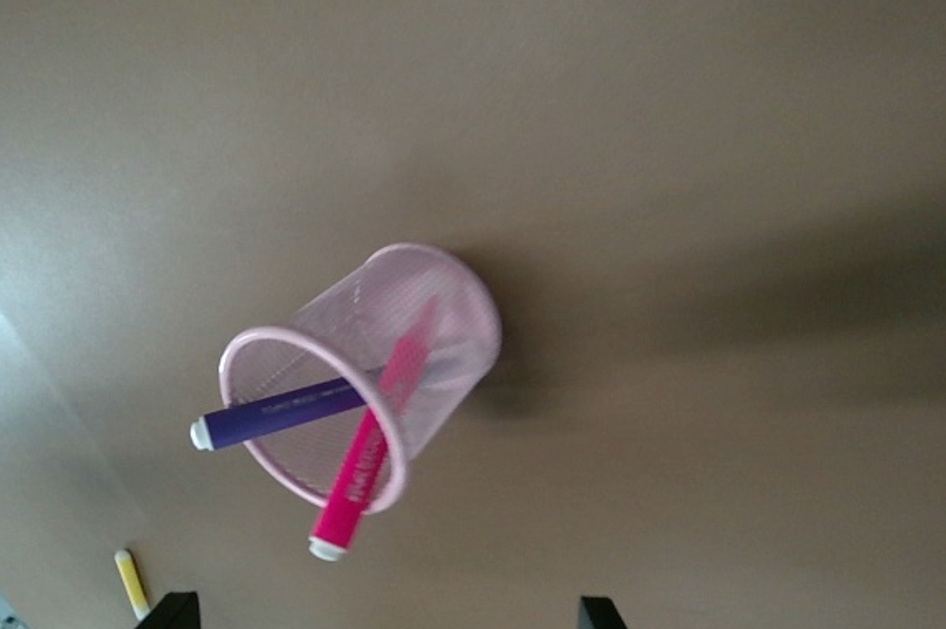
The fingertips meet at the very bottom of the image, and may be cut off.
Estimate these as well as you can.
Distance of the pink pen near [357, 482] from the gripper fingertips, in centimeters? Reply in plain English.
The separation between the fingertips and the pink pen near [357, 482] measures 8.8 centimeters.

